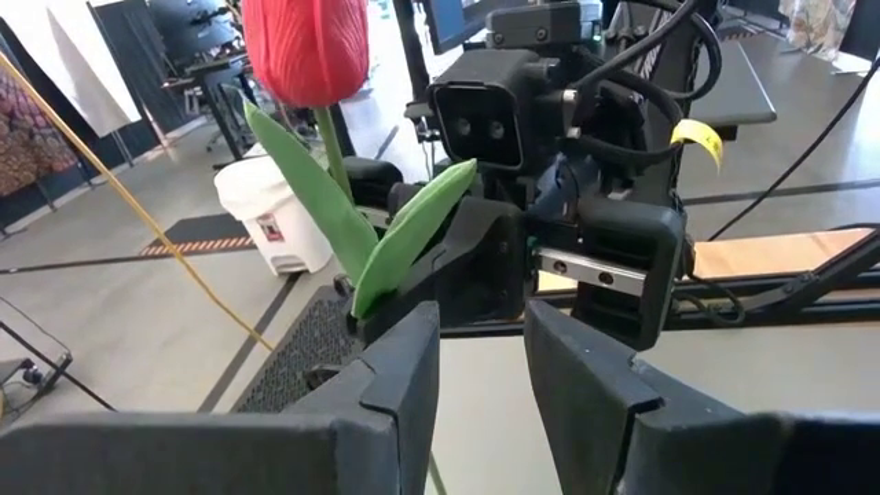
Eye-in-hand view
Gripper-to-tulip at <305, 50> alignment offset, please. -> 4.7 cm to the left; 6.6 cm up
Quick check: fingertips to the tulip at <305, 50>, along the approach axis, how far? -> ~3.3 cm
